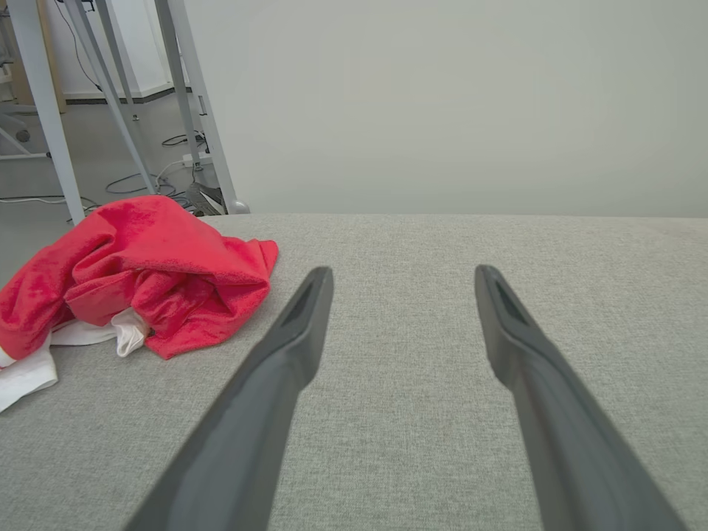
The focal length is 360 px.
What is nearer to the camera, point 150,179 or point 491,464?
point 491,464

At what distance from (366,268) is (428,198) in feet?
1.26

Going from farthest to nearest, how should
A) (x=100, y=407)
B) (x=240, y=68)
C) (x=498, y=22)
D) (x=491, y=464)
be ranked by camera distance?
(x=240, y=68) → (x=498, y=22) → (x=100, y=407) → (x=491, y=464)

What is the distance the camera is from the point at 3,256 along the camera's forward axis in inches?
46.76

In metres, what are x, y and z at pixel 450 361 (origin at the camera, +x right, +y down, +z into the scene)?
(0.072, 0.072, 0.266)

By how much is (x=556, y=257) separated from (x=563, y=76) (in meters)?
0.35

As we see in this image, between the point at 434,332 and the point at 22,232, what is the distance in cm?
157.9

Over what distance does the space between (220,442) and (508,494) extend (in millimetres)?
200

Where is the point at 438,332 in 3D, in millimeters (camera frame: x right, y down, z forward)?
(69, 54, 290)

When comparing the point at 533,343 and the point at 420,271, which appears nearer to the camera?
the point at 533,343

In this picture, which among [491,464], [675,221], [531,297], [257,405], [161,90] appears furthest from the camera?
[161,90]

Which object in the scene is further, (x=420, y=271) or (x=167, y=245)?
(x=420, y=271)

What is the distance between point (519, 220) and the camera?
0.44 metres

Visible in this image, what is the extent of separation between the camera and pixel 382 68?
57.7 centimetres

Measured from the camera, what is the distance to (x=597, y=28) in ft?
1.56

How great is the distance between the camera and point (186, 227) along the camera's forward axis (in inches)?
12.05

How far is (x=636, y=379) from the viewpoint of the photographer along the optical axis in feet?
0.78

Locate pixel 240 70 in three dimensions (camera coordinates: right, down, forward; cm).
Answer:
(-19.6, -33.8, 62.7)

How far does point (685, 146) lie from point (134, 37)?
136.44 inches

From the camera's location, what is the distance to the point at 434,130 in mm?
620

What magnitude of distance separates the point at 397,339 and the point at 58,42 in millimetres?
3565

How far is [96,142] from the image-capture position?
6.766 feet

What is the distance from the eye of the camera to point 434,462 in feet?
0.70
